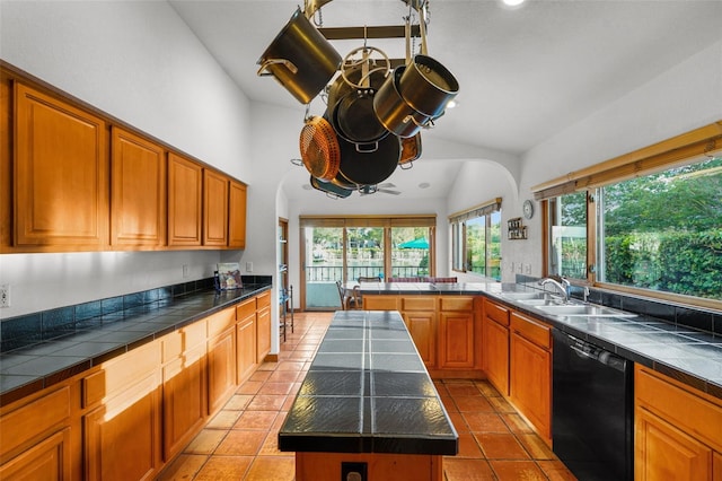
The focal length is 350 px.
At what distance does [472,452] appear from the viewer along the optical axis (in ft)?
7.57

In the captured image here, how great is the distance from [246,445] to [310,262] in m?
4.86

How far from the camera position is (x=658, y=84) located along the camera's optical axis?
207 cm

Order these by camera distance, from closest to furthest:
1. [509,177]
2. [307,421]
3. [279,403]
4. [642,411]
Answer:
1. [307,421]
2. [642,411]
3. [279,403]
4. [509,177]

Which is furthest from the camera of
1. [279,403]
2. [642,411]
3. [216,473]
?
[279,403]

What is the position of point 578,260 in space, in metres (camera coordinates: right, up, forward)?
(1.93, -0.18, 3.07)

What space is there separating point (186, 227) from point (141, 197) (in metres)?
0.61

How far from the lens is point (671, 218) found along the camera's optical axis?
2.15 meters

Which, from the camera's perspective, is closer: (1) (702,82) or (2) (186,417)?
(1) (702,82)

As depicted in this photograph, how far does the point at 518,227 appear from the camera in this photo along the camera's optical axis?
3.94m

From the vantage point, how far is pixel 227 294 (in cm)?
337

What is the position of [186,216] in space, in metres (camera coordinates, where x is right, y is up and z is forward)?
(-1.44, 0.20, 2.86)

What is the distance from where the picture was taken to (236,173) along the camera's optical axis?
3.72 m

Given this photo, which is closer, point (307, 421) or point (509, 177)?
point (307, 421)

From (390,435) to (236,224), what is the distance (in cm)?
334

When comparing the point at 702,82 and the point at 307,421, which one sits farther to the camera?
the point at 702,82

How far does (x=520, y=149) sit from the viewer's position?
12.3ft

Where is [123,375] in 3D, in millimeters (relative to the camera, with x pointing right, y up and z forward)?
(-1143, -649, 1666)

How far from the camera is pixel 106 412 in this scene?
1563 millimetres

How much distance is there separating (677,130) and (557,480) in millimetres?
2115

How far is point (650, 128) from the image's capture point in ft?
7.00

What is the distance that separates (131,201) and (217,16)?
151 centimetres

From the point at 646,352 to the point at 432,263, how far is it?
19.1ft
